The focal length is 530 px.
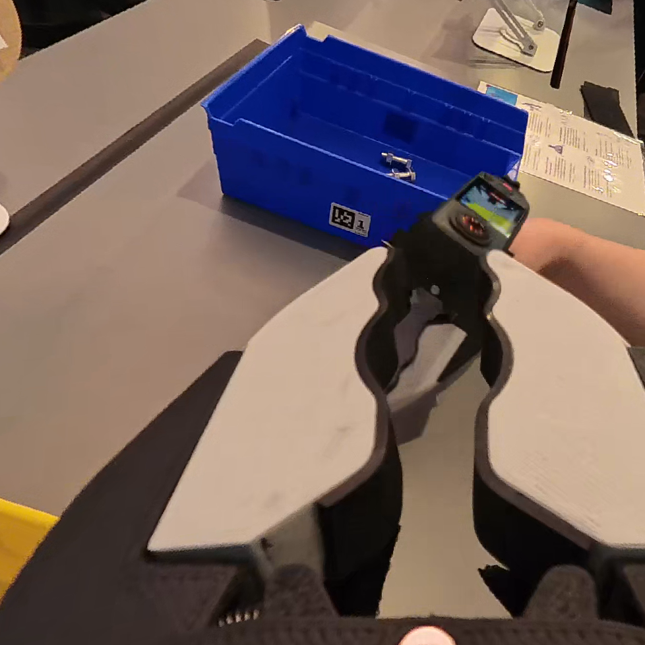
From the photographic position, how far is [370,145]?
25.46 inches

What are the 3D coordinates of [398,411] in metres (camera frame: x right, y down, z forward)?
(0.068, 0.071, 0.433)

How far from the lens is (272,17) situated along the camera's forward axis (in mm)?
828

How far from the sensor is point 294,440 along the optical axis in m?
0.08

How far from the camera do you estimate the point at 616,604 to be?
0.191ft

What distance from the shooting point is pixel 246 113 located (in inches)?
21.79

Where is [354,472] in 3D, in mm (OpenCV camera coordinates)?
(6, 20, 74)

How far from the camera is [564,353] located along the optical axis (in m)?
0.09

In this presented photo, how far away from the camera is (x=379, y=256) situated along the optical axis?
120 mm

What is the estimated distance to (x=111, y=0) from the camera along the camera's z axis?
1.29 metres

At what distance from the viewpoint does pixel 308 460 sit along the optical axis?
7.8cm

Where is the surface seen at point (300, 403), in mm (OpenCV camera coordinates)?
(-2, 12, 87)
